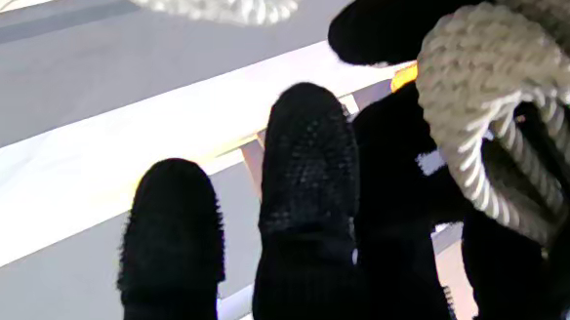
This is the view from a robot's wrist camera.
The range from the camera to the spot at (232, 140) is 0.44 m.
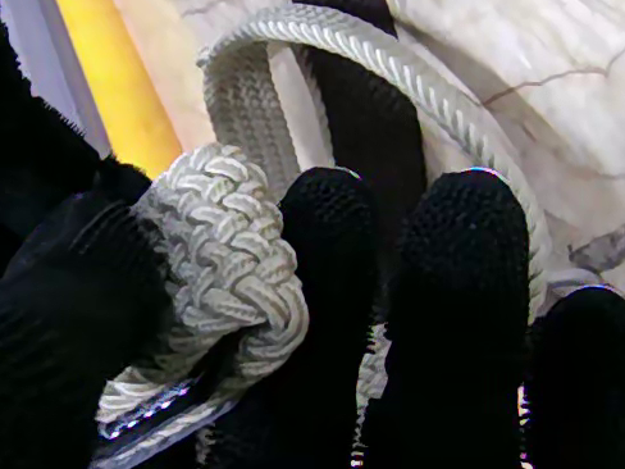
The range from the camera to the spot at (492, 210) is 0.11 m.
